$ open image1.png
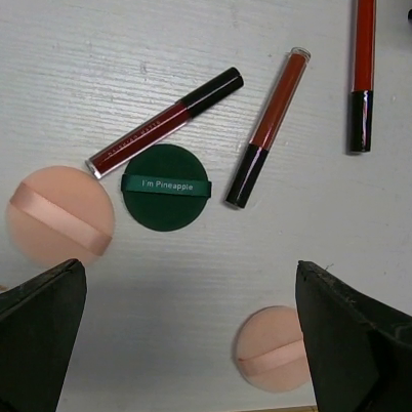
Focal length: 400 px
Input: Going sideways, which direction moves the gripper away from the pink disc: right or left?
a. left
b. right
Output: a. left
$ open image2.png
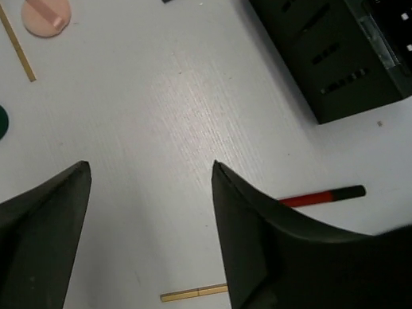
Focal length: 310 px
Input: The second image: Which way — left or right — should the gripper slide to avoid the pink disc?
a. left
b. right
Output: b. right
